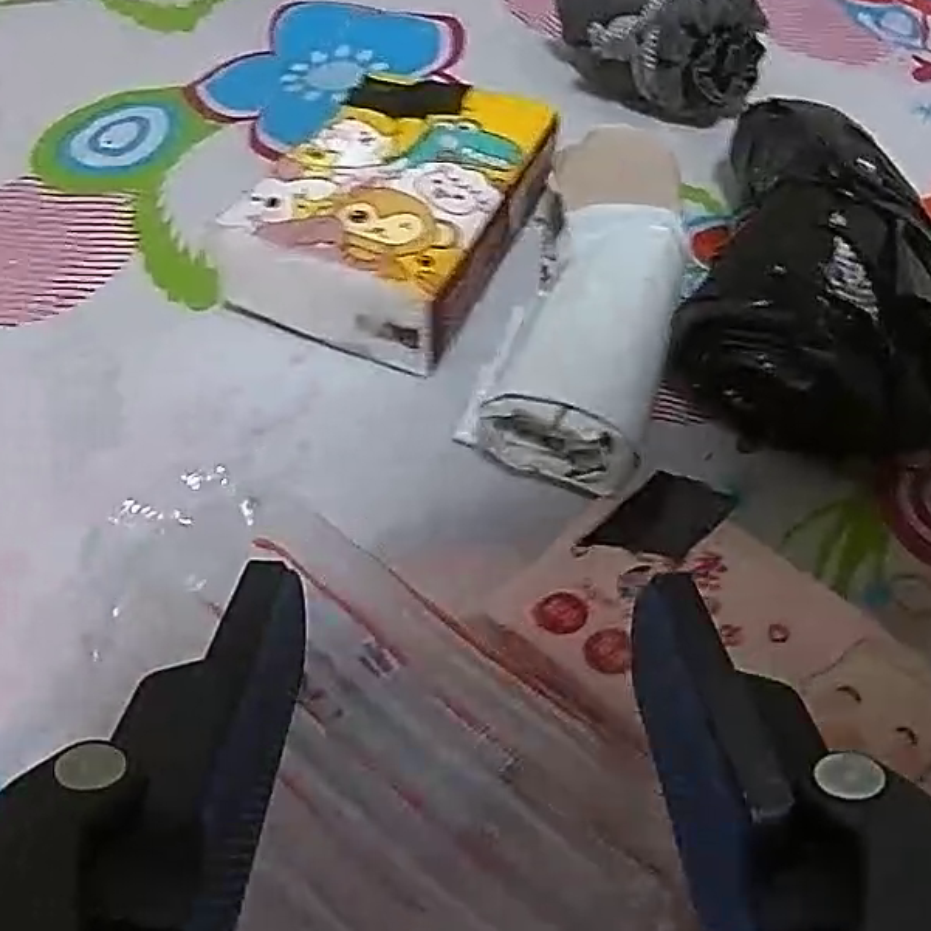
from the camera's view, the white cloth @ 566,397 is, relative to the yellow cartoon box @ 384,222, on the right.
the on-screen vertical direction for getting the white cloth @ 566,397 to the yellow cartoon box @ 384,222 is up
